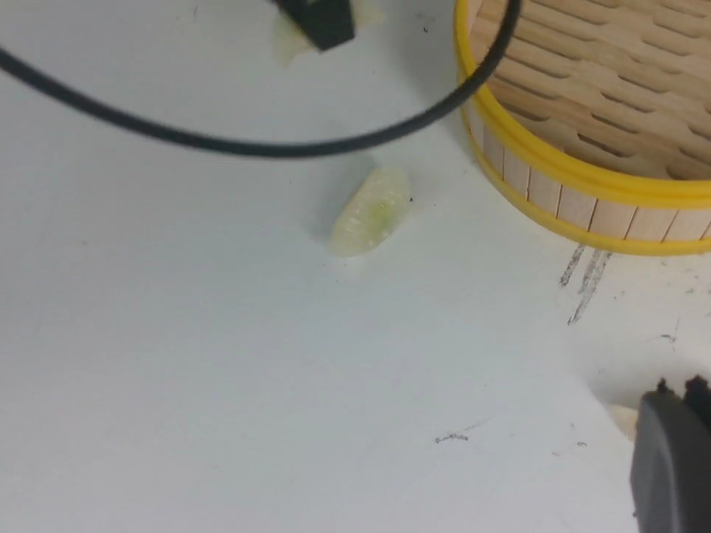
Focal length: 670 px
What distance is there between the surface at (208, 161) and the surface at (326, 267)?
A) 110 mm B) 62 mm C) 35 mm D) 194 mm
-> A) 110 mm
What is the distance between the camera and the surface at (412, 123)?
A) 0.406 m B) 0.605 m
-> A) 0.406 m
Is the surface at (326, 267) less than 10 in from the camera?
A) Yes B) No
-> B) No
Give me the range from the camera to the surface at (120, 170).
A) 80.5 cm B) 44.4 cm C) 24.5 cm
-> B) 44.4 cm
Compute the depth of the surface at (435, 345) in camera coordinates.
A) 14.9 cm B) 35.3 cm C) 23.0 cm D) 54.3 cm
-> B) 35.3 cm
